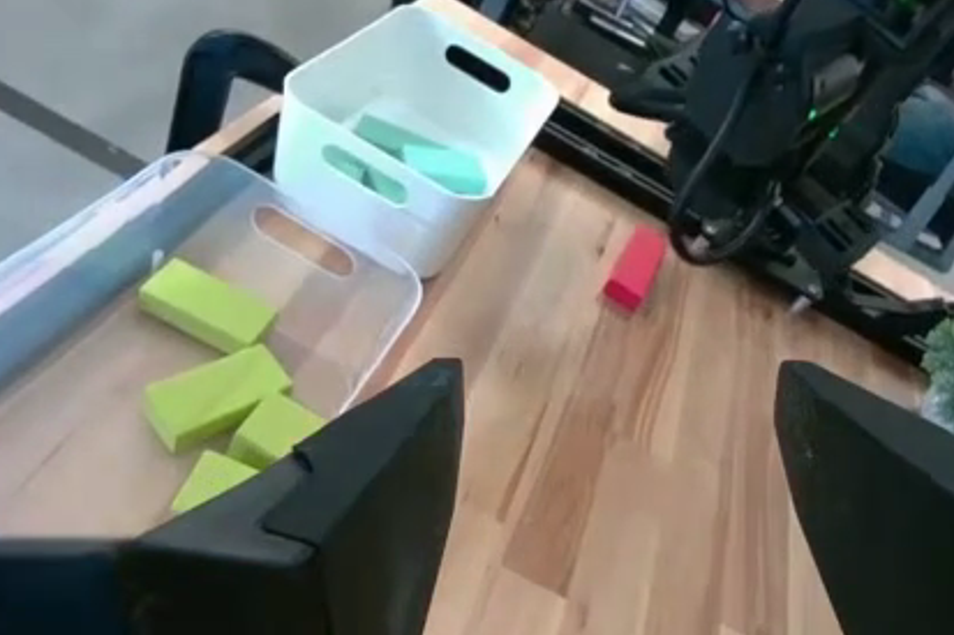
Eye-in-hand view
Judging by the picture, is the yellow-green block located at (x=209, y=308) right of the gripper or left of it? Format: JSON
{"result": "left"}
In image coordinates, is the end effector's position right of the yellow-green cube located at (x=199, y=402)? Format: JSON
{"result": true}
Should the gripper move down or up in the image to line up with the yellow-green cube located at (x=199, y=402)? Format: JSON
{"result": "down"}
